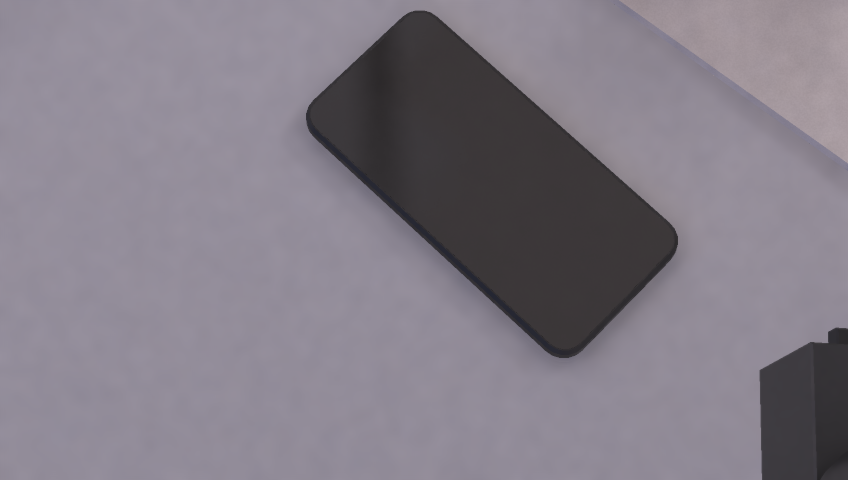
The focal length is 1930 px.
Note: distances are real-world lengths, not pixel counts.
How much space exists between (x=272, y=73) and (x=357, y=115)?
0.044m

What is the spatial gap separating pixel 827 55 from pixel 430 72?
0.558ft

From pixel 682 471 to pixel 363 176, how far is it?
178mm

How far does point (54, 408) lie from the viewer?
0.780m

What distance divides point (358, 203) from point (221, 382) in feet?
0.311

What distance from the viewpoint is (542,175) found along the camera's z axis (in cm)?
80.5

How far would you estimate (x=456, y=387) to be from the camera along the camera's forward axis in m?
0.784

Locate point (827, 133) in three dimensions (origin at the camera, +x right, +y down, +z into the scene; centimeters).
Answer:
(17.0, -4.5, 81.4)

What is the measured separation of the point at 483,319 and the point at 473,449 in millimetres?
55

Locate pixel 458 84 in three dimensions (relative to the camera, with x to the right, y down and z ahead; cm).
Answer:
(1.5, -6.6, 81.7)

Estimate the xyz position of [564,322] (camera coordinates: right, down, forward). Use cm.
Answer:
(5.7, 3.4, 78.5)

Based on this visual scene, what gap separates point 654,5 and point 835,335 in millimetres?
384

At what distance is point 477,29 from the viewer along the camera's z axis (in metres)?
0.835

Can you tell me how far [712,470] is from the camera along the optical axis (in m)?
0.775

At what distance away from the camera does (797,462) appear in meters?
0.432

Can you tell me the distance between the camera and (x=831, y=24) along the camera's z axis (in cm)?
83.0

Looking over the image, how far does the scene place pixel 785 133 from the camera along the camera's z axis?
82.1 cm

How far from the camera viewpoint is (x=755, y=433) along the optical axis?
779 mm
